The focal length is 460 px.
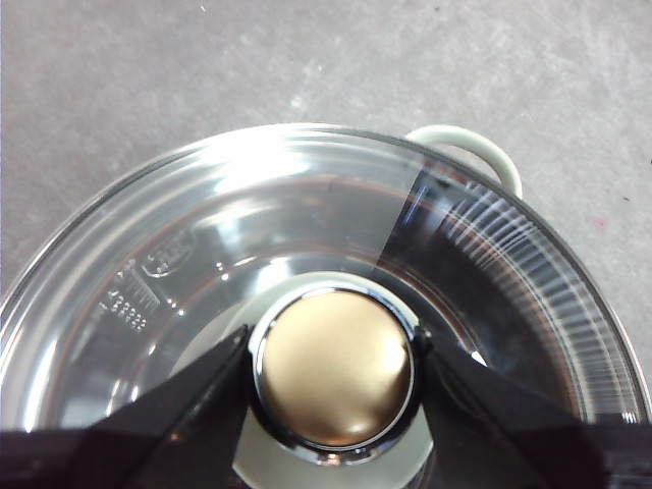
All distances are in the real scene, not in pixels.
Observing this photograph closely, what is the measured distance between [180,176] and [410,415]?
0.147m

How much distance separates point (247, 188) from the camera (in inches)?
8.76

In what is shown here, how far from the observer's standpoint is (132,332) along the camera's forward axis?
0.218 metres

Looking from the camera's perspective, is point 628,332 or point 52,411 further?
point 628,332

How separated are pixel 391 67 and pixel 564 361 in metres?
0.312

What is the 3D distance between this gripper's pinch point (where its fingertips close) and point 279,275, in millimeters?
128

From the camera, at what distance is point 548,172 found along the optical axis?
38.9 centimetres

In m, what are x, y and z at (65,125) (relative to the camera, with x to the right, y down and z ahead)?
(-0.216, -0.096, 0.375)

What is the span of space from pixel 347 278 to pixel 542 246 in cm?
10.7

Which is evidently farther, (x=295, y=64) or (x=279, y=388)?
(x=295, y=64)

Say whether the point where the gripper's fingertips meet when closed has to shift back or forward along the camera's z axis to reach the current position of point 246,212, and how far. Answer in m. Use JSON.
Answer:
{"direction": "forward", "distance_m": 0.097}

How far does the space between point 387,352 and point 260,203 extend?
5.31 inches

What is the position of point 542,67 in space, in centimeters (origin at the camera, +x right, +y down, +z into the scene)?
(19.7, -16.7, 43.9)

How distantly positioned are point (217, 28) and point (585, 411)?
419 mm

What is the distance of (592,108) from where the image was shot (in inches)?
16.62

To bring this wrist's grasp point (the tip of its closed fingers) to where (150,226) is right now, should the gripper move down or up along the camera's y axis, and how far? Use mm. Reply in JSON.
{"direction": "up", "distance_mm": 35}

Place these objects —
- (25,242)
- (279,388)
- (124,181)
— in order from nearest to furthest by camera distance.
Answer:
(279,388), (124,181), (25,242)

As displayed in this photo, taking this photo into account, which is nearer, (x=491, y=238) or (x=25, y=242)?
(x=491, y=238)

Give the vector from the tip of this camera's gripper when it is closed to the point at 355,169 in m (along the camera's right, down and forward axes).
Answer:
(0.011, -0.064, 0.093)

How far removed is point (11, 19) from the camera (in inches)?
16.66

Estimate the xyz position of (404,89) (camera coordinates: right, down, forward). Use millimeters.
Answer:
(64, -140, 416)

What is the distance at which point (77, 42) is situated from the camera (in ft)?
1.357

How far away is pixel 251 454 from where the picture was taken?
12.7 centimetres

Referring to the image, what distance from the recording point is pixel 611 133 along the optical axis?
0.412 meters

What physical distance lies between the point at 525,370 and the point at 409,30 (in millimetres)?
349

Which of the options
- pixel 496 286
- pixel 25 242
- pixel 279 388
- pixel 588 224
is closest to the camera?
pixel 279 388

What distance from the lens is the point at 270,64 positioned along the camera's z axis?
16.41 inches
